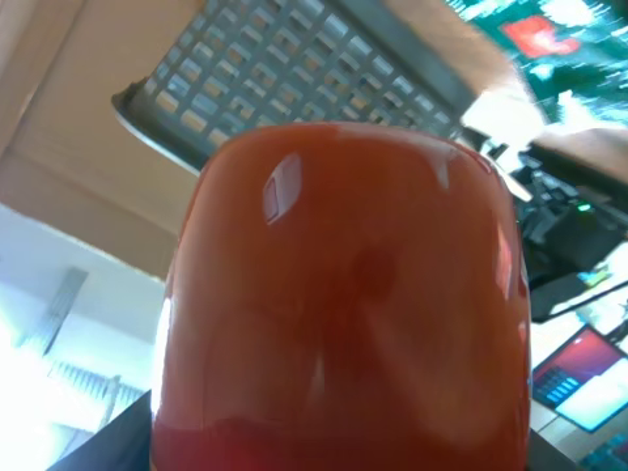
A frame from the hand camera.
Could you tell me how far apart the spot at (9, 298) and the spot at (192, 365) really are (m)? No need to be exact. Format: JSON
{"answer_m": 2.73}
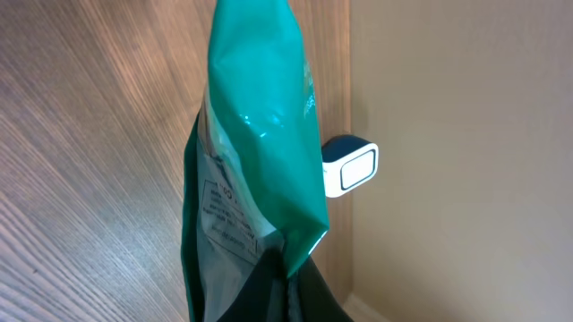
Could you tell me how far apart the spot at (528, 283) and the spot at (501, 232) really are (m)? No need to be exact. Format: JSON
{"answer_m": 0.12}
